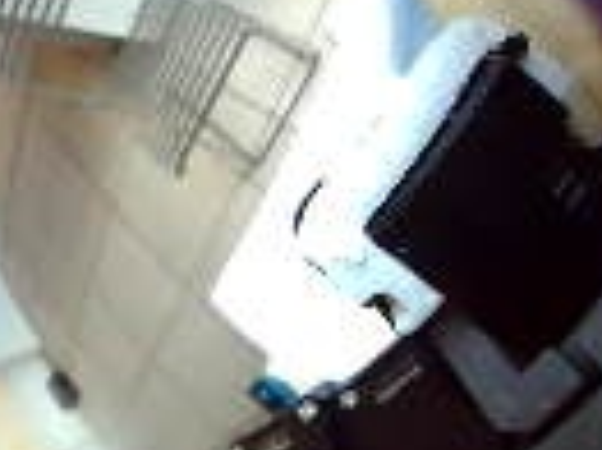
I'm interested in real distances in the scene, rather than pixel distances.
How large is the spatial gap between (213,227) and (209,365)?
70.7 centimetres

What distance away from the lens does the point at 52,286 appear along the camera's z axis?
2.23m

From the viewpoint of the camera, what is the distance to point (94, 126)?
1.63 metres

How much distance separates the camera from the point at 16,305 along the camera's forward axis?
273.2 cm

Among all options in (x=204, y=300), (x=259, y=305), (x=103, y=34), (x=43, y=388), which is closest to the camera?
(x=259, y=305)

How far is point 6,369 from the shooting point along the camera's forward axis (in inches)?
91.73

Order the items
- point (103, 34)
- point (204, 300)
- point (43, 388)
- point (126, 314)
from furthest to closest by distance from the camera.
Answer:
point (43, 388) > point (126, 314) > point (204, 300) > point (103, 34)

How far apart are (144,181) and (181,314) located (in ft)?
2.17

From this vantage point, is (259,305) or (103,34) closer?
(259,305)

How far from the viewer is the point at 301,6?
1.02m

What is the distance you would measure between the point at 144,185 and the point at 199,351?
0.83m

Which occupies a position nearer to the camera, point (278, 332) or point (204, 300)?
point (278, 332)

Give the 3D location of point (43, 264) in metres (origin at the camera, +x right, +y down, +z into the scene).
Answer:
(-1.857, 0.419, 2.236)

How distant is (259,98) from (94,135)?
1.10 meters

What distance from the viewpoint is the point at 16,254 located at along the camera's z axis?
8.125ft

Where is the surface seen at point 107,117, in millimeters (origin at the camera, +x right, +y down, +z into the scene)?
(-995, -516, 1568)

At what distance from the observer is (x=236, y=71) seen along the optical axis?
3.823 feet

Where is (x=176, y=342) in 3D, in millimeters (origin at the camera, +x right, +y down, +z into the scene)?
(-586, 614, 1719)

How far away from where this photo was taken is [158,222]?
1566 millimetres

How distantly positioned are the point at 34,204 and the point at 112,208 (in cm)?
102.1

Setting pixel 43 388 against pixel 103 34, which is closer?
pixel 103 34

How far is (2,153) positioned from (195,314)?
91.78 inches

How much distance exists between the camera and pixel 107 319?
6.437ft
